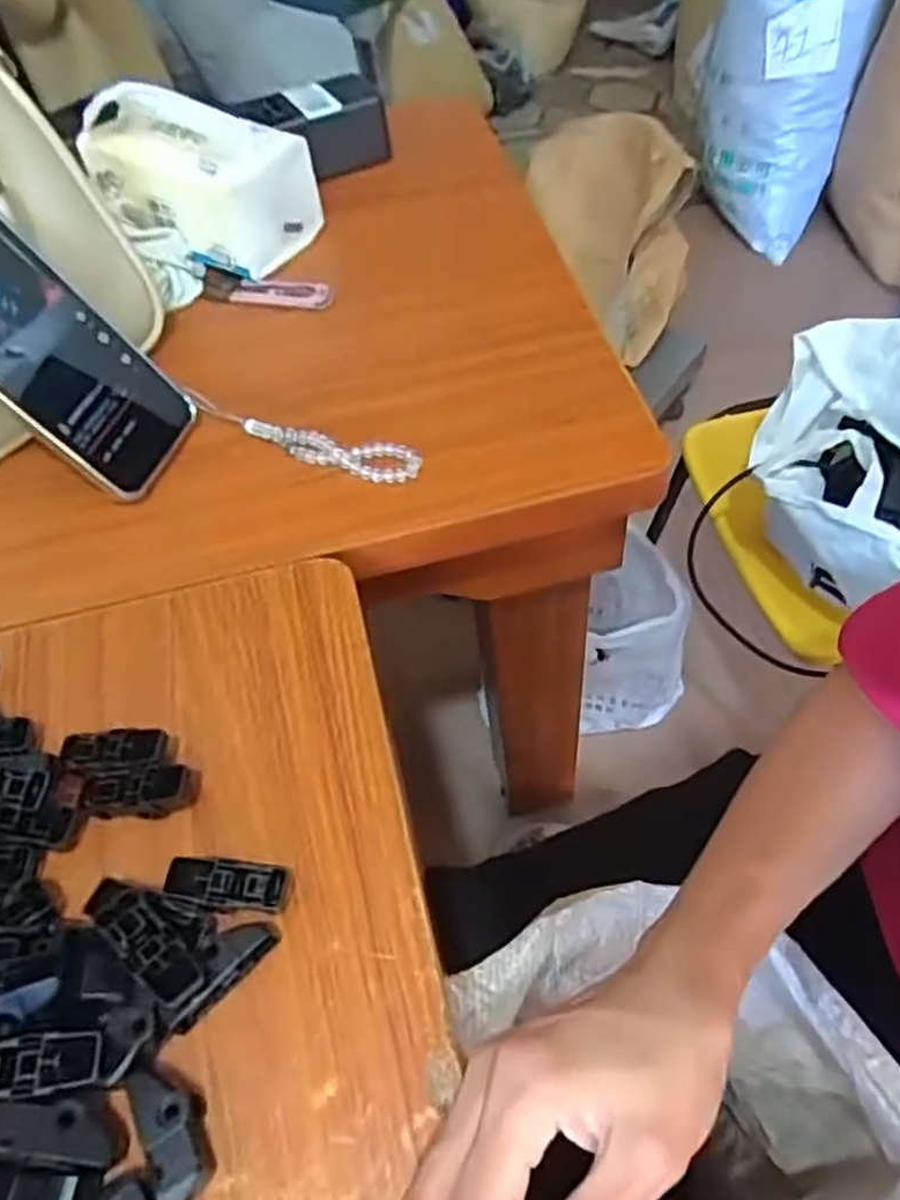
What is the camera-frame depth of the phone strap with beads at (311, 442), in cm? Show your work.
Edges: (191, 404), (422, 466)
True size across the line of sight ~ 14.5 cm
Size in the image = sqrt((422 - 191)**2 + (466 - 404)**2) = 239 px
Focal length ~ 790 px
Depth = focal length * true size / size in the image = 790 * 14.5 / 239 = 47.9 cm
